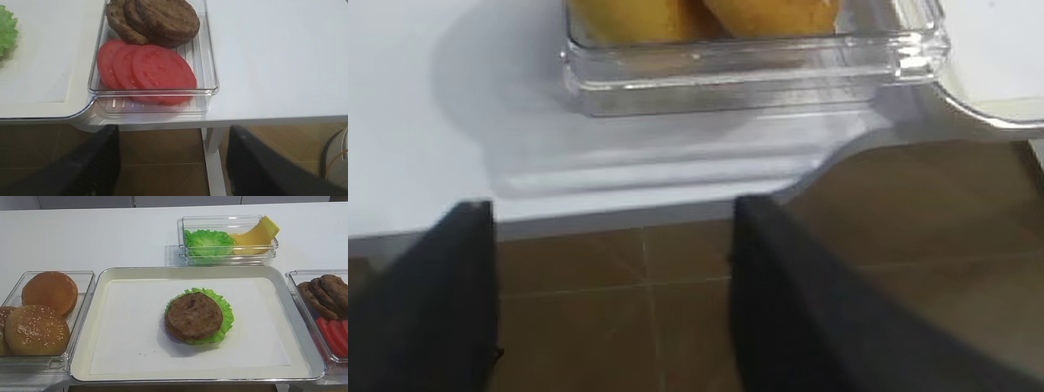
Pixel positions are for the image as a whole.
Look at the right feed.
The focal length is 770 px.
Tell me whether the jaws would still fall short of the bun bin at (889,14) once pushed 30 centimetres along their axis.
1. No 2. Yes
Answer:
1
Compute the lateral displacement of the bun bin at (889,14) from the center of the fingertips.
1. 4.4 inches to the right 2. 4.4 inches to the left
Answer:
1
